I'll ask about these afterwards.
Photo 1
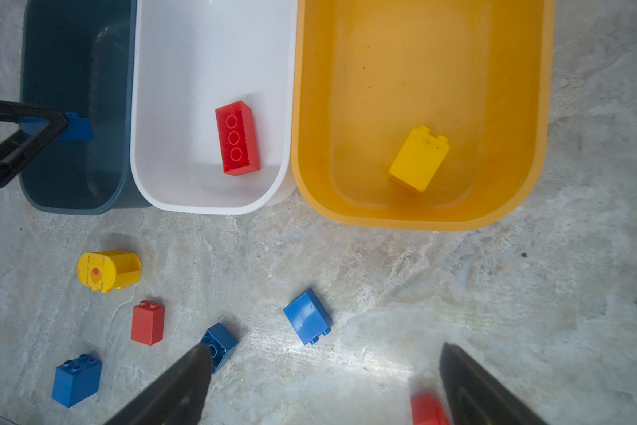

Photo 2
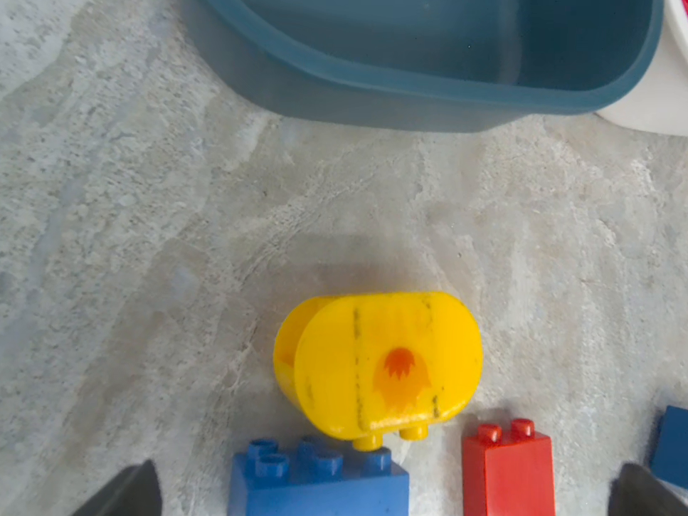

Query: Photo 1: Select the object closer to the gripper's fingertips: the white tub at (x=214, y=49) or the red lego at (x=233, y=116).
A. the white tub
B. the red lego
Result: B. the red lego
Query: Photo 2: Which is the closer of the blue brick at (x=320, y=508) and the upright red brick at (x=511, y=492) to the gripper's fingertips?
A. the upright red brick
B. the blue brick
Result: B. the blue brick
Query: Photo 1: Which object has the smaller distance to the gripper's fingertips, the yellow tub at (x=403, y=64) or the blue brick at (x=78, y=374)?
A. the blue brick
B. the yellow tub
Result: B. the yellow tub
